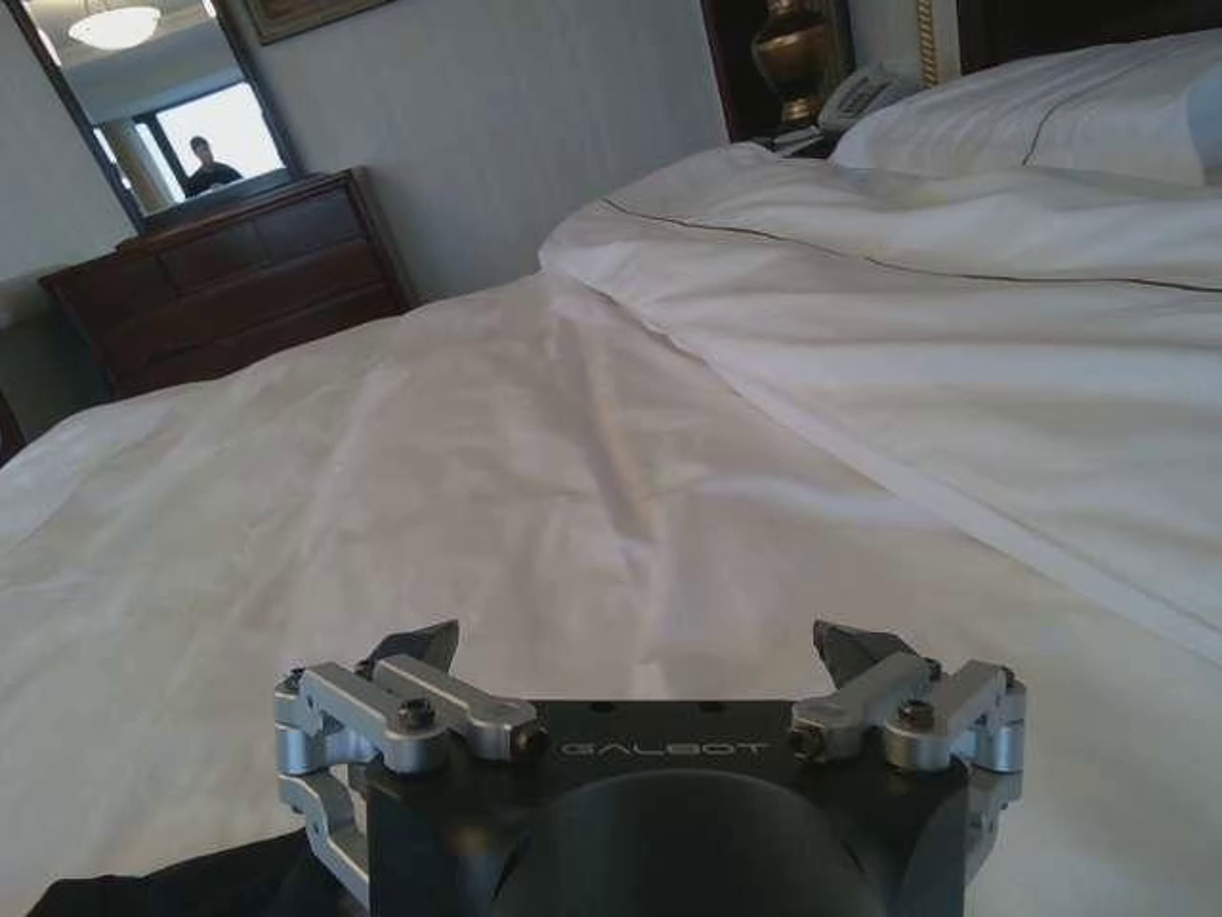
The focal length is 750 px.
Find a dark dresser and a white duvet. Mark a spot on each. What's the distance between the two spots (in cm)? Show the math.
Dark dresser: at (287, 268), depth ~ 271.7 cm
White duvet: at (749, 419), depth ~ 61.1 cm
Offset in the image plane ~ 143.3 cm
Depth offset = 271.7 - 61.1 = 210.6 cm
Total distance = sqrt(offset in the image plane**2 + depth offset**2) = sqrt(143.3**2 + 210.6**2) = 254.7 cm
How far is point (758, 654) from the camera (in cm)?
38.5
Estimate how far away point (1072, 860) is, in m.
0.282
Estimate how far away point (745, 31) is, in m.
2.935
